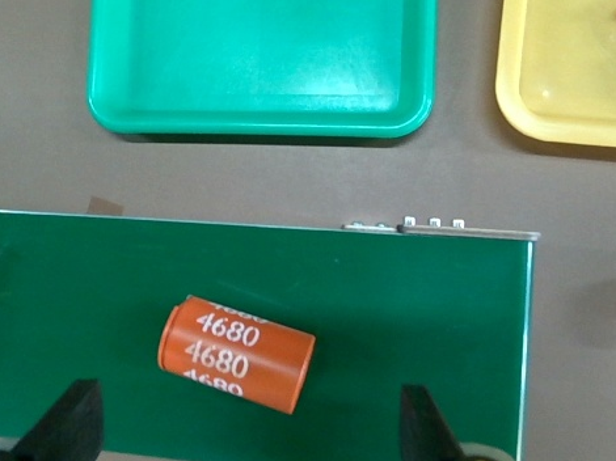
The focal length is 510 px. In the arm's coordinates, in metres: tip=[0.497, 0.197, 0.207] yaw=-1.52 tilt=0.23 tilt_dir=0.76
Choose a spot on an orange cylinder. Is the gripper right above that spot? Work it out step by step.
Orange cylinder: pixel (249, 356)
Going straight down, the gripper lands at: (287, 350)
Offset right in the image: about -0.017 m
Offset up in the image: about -0.002 m
Image right, in the arm's axes = (cos(yaw), sin(yaw)) = (cos(-1.52), sin(-1.52)) = (0.051, -0.999)
Image up, in the arm's axes = (-sin(yaw), cos(yaw)) = (0.999, 0.051)
Move = offset right * image right + offset up * image up = -0.017 * (0.051, -0.999) + (-0.002) * (0.999, 0.051) = (-0.003, 0.017) m
Goal = tip + move = (0.497, 0.197) + (-0.003, 0.017) = (0.494, 0.214) m
Distance to move = sqrt((-0.003)^2 + 0.017^2) = 0.017 m
Lined up (within 0.02 m)? 0.017 < 0.02, so yes
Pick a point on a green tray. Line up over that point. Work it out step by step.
Green tray: pixel (254, 13)
Going straight down, the gripper lands at: (287, 350)
Offset right in the image: about -0.042 m
Offset up in the image: about 0.224 m
Image right, in the arm's axes = (cos(yaw), sin(yaw)) = (cos(-1.52), sin(-1.52)) = (0.051, -0.999)
Image up, in the arm's axes = (-sin(yaw), cos(yaw)) = (0.999, 0.051)
Move = offset right * image right + offset up * image up = -0.042 * (0.051, -0.999) + 0.224 * (0.999, 0.051) = (0.222, 0.053) m
Goal = tip + move = (0.497, 0.197) + (0.222, 0.053) = (0.719, 0.250) m
Distance to move = sqrt(0.222^2 + 0.053^2) = 0.228 m
Lined up to begin with (within 0.02 m)? 0.228 >= 0.02, so no
